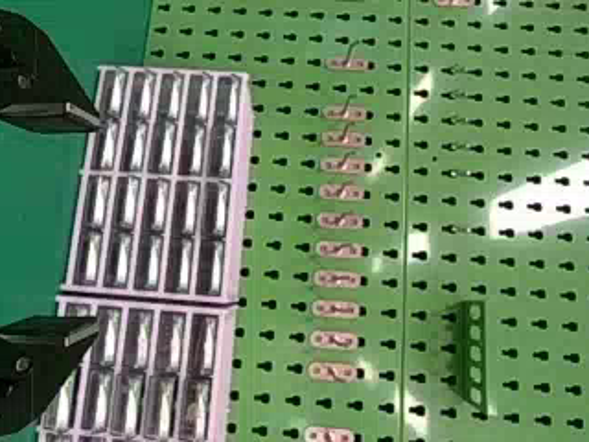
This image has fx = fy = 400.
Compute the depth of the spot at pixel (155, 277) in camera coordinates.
About 50.6 cm
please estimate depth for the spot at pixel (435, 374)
About 64.1 cm
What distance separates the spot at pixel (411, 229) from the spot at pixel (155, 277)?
About 42.1 cm
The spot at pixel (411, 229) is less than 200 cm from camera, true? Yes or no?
Yes
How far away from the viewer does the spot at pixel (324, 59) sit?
About 73.8 cm
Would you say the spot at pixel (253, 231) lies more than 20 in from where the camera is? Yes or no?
Yes
